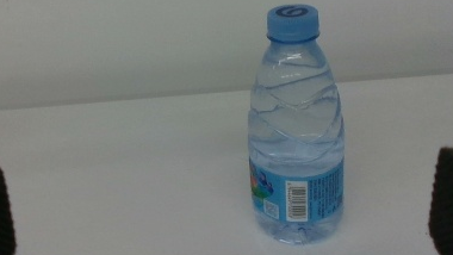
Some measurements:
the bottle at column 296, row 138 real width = 5.9 cm
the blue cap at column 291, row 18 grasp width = 2.9 cm
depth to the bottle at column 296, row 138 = 33.2 cm
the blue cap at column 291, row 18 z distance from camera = 31.2 cm
